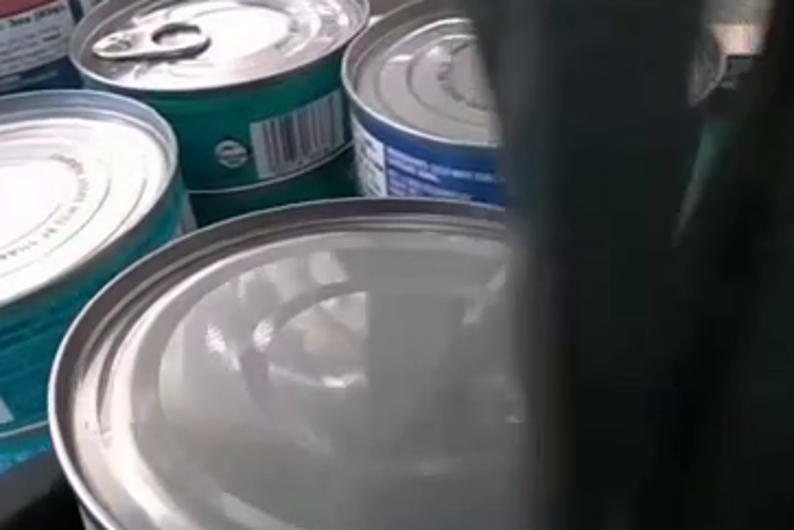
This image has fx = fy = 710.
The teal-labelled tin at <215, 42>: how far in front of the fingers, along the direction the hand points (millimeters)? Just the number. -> 111
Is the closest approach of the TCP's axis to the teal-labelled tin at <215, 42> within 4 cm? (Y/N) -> N
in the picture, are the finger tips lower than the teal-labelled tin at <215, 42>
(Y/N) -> Y
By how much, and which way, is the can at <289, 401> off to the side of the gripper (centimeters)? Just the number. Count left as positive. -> 1.5
